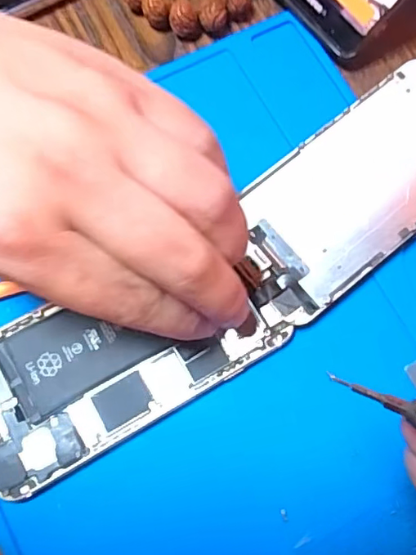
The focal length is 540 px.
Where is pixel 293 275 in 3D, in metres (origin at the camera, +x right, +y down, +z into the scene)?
(0.038, -0.001, 0.230)

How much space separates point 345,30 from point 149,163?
0.153 meters

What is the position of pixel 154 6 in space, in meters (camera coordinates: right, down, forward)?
(-0.025, -0.133, 0.266)

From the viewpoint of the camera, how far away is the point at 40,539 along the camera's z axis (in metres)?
0.216

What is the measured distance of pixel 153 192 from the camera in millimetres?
167

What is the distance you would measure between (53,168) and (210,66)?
0.142m

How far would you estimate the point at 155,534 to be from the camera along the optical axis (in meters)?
0.220

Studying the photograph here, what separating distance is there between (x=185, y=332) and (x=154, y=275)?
0.128 ft

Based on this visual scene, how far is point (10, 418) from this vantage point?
22.5cm

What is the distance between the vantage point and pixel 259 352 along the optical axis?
0.227m

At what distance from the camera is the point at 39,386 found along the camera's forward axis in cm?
22.7

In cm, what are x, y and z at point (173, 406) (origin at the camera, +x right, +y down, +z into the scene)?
(-1.3, 5.3, 22.2)

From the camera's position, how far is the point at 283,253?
0.764 ft

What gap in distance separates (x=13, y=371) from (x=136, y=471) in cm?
6.5

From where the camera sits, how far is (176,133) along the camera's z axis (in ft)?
0.576

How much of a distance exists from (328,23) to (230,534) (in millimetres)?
240

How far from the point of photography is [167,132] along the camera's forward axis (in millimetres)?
174

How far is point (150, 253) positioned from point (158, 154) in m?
0.031
